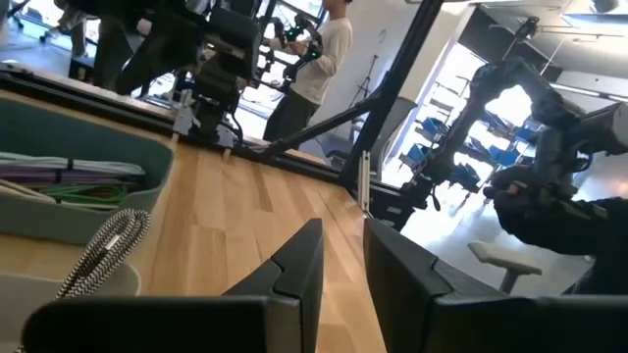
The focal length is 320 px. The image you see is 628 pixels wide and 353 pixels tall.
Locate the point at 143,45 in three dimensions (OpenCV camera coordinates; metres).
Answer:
(-0.142, -0.111, 0.260)

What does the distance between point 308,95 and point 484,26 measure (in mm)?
3786

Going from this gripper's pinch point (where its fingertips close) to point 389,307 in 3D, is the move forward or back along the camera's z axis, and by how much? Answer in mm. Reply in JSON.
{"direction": "back", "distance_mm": 29}

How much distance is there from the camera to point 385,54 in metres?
4.701

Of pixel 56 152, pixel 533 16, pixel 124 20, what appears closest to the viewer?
pixel 124 20

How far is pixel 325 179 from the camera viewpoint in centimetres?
80.5

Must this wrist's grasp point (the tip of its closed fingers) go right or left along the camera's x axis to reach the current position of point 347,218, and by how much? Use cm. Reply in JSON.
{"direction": "right", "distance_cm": 5.5}

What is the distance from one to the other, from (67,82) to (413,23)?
745 mm

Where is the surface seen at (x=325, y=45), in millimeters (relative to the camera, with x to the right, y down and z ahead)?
(59, -858, 2027)

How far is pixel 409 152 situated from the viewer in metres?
4.481

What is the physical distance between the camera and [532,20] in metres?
4.233

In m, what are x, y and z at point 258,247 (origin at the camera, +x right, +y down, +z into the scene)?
(-0.079, 0.093, 0.437)

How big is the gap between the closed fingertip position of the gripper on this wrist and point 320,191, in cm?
61.9

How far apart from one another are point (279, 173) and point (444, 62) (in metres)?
4.622

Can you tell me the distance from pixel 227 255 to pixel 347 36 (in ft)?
6.519

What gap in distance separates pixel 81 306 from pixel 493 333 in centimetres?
5.0

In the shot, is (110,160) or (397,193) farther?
(397,193)

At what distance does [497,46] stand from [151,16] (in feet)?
18.129

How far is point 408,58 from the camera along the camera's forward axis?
2.347ft

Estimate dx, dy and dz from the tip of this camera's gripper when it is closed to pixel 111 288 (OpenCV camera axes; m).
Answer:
(-0.148, 0.054, 0.102)

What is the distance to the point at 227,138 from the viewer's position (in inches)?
27.33

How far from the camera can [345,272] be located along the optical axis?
47.0 centimetres

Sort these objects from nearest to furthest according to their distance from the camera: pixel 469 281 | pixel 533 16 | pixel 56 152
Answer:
pixel 469 281 < pixel 56 152 < pixel 533 16

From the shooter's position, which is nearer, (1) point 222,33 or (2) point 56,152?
(1) point 222,33

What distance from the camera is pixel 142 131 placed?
0.627m

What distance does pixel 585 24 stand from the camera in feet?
12.066
